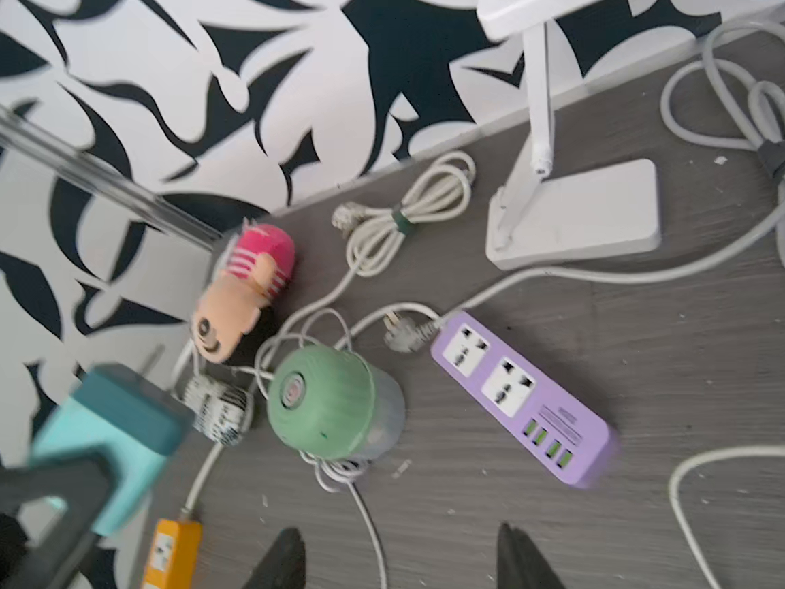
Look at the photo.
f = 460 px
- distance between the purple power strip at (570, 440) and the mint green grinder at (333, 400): 17.8cm
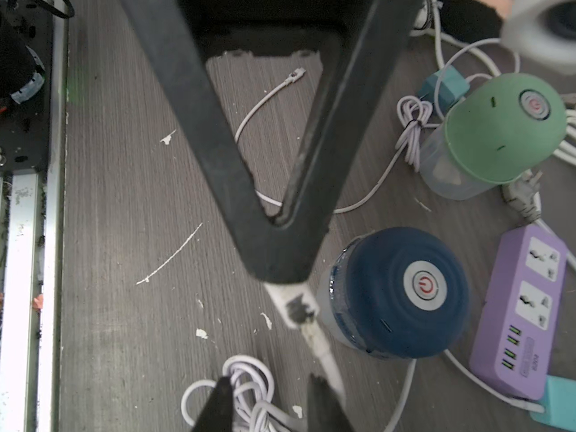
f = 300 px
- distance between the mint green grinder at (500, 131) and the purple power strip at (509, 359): 18.7cm
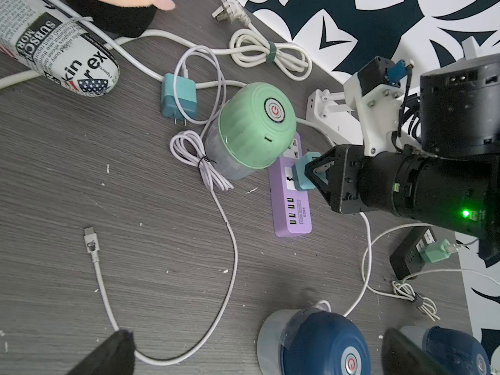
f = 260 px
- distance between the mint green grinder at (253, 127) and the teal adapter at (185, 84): 13.0cm
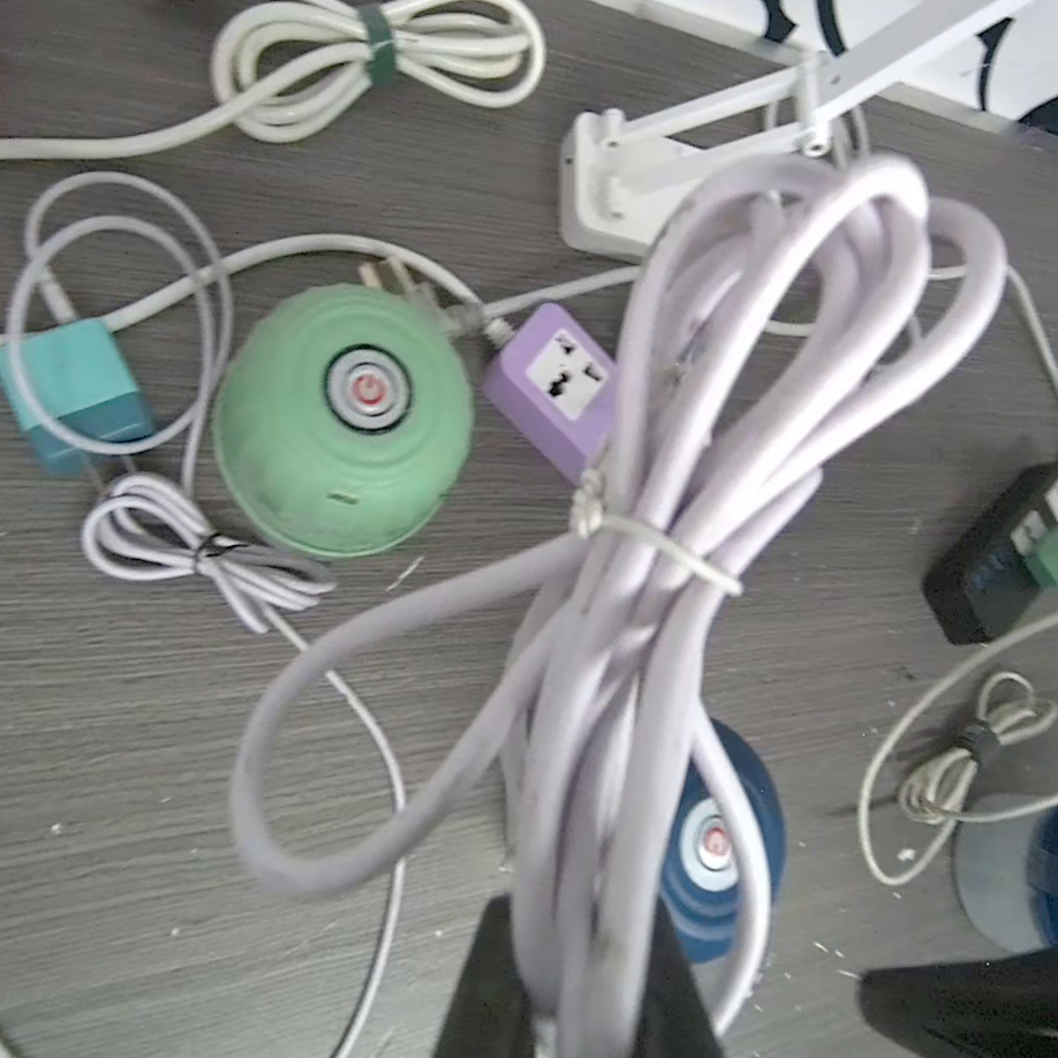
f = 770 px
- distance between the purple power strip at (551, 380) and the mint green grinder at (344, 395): 14.8cm
